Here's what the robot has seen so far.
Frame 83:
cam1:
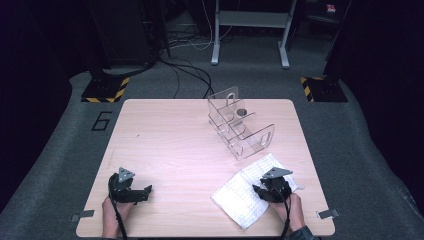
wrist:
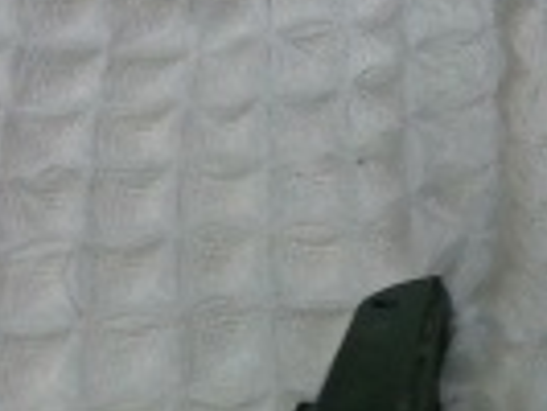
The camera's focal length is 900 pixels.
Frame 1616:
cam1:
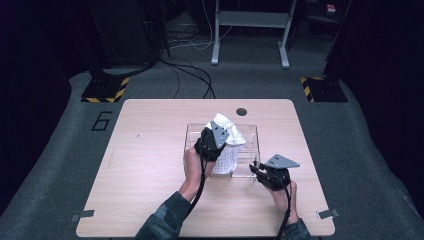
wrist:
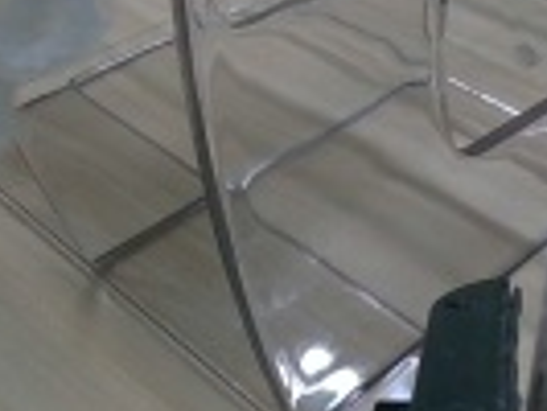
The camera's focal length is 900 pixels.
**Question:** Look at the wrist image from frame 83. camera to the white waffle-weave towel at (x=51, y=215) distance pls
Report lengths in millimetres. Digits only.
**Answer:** 124

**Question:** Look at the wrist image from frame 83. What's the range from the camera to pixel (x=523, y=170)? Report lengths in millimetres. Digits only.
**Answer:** 110

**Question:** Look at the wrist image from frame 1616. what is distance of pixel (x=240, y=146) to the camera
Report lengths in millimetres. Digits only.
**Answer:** 275

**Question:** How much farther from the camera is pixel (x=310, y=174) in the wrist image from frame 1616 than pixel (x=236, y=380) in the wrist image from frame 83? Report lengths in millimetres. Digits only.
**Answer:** 155

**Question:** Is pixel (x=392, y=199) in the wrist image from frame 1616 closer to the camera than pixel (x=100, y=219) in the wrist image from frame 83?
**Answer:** No

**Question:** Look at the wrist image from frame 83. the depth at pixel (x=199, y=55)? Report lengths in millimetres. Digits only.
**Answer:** 137

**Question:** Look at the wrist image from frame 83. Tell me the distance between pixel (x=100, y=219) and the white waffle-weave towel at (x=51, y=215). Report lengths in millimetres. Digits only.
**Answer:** 6

